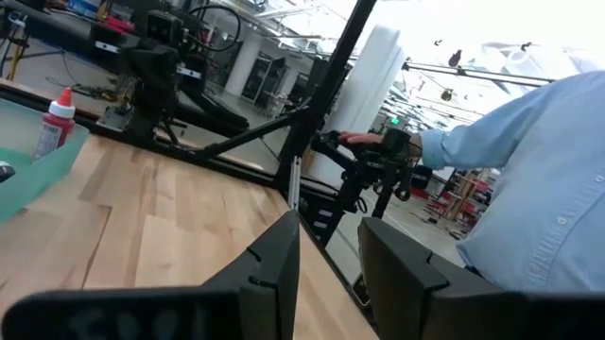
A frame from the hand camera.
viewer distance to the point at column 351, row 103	305.7 centimeters
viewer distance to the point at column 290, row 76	372.8 centimeters
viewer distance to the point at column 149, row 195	39.9 centimeters
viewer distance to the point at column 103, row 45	50.0 centimeters
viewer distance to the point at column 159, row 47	50.3 centimeters
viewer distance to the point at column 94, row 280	25.6 centimeters
